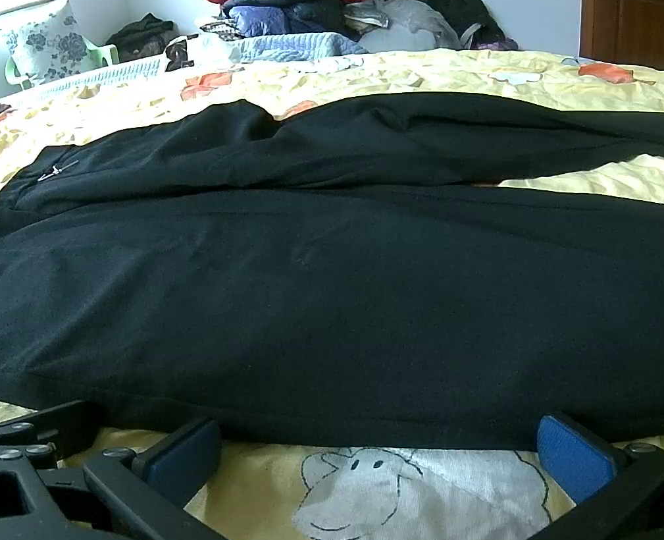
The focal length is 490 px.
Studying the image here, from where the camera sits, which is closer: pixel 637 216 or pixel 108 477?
pixel 108 477

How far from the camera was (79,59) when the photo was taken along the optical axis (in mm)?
2057

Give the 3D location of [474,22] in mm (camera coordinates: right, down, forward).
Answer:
(627, -1162, 2008)

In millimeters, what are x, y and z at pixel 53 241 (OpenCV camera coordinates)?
(-189, -22, 294)

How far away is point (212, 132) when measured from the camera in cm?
35.5

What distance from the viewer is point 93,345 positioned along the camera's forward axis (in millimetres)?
193

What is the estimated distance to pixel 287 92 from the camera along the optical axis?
22.06 inches

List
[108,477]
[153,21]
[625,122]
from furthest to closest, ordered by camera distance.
1. [153,21]
2. [625,122]
3. [108,477]

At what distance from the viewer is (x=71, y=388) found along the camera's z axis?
17.3 centimetres

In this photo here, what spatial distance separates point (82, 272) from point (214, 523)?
180 millimetres

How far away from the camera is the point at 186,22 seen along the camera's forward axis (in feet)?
8.613

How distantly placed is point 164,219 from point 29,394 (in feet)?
0.460

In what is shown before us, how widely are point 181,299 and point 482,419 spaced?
140 millimetres

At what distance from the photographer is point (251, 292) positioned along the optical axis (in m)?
0.213

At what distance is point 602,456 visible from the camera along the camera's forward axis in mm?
88

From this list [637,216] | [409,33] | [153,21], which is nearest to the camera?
[637,216]

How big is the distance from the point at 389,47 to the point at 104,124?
5.046 ft

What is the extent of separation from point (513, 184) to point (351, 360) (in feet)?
0.580

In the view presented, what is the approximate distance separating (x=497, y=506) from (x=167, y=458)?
8.5 cm

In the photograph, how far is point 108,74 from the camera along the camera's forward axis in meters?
1.149

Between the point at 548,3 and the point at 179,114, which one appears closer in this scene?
the point at 179,114

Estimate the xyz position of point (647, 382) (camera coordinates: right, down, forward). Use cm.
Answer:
(10.2, 3.5, 13.3)

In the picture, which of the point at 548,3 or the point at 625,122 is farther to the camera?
the point at 548,3
